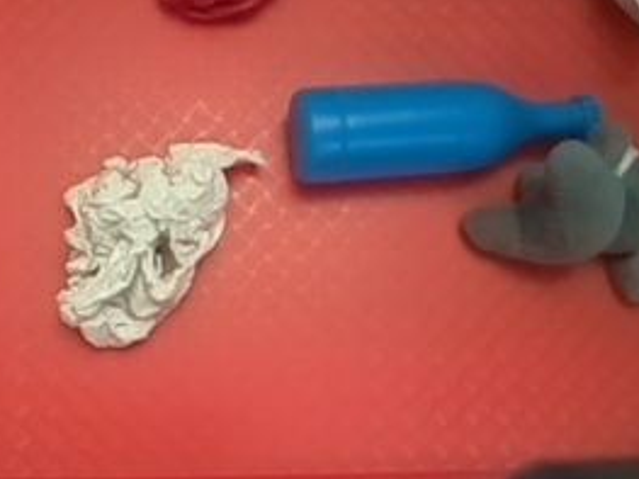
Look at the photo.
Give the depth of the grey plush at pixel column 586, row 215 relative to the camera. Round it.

Its depth is about 11 inches.

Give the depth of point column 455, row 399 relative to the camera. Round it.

Its depth is about 12 inches.

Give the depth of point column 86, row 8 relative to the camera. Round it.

Its depth is about 12 inches.

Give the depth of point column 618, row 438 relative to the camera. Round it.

Its depth is about 12 inches.

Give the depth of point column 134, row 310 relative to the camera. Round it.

Its depth is about 11 inches.

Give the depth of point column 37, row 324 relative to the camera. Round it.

Its depth is about 11 inches.

